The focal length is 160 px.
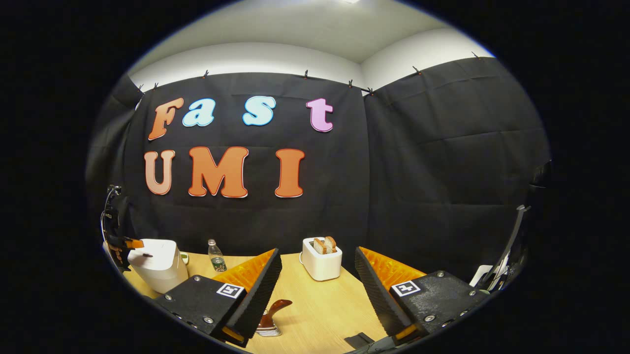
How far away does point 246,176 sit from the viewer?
81.5 centimetres

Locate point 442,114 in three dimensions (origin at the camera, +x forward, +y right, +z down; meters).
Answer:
(0.585, 0.676, -0.404)

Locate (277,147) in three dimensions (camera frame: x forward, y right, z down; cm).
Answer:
(88.4, -22.9, -21.5)

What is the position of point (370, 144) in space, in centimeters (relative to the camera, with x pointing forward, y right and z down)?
(109.7, 39.3, -30.2)

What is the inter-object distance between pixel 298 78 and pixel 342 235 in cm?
132.0

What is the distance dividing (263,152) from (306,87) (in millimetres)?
624

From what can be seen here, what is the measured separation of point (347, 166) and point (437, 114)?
0.702m

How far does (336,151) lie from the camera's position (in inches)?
40.05

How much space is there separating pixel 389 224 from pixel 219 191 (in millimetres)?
1024

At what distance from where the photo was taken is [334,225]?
3.309ft

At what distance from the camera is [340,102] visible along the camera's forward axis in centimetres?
105.2

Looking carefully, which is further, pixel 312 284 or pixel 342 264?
pixel 342 264

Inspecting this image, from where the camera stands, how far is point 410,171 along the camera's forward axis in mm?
794

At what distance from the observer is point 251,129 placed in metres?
0.823

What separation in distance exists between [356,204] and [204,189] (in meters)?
0.972

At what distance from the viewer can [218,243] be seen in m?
0.738

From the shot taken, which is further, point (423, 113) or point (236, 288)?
point (423, 113)

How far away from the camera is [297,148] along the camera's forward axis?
0.925m

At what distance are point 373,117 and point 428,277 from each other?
123.6cm

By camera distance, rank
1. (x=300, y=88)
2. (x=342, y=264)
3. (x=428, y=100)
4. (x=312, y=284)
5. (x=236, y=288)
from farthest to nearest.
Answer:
(x=342, y=264)
(x=300, y=88)
(x=428, y=100)
(x=312, y=284)
(x=236, y=288)

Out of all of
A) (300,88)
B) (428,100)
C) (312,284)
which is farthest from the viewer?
(300,88)

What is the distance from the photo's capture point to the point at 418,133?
746 mm

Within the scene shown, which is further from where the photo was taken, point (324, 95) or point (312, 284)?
point (324, 95)
